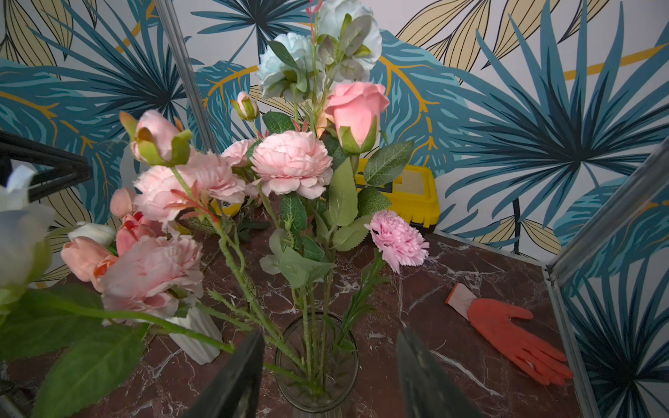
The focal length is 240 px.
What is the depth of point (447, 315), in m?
0.534
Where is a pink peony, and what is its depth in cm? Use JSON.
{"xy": [291, 160], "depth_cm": 19.8}
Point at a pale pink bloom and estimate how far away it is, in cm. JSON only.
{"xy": [159, 264], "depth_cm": 17.3}
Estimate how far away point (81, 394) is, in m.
0.123
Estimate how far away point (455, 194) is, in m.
0.666
